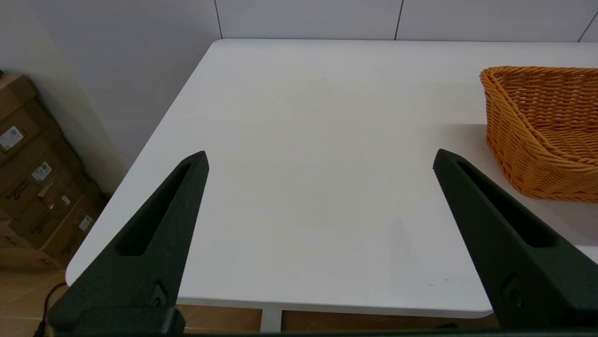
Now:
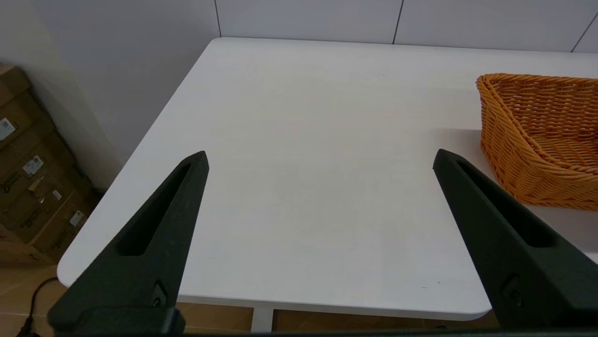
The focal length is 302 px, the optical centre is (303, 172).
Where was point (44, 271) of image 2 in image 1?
[55, 275]
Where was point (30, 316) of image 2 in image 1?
[43, 320]
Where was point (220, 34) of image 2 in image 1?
[221, 36]
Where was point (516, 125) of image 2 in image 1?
[521, 118]
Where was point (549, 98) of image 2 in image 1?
[555, 90]
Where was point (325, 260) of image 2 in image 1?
[330, 259]
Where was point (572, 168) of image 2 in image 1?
[580, 161]
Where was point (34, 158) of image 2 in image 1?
[43, 164]
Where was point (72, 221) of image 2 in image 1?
[81, 225]
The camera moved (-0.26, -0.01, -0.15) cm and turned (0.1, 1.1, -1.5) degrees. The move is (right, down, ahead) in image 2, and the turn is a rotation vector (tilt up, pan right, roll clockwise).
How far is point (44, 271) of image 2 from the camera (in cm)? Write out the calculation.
Same point in image 1: (55, 275)
Lens distortion: small
With the camera's turn undone = (55, 275) rotated by (-0.1, -1.1, 1.5) degrees = (42, 271)
Parallax in x = 42 − 44 = -2 px, too small to triangulate
Depth ≈ 106.0 cm
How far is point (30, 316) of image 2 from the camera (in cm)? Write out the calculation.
Same point in image 1: (43, 320)
Lens distortion: small
With the camera's turn undone = (43, 320) rotated by (-0.1, -1.1, 1.5) degrees = (29, 316)
Parallax in x = 29 − 30 = -1 px, too small to triangulate
Depth ≈ 95.5 cm
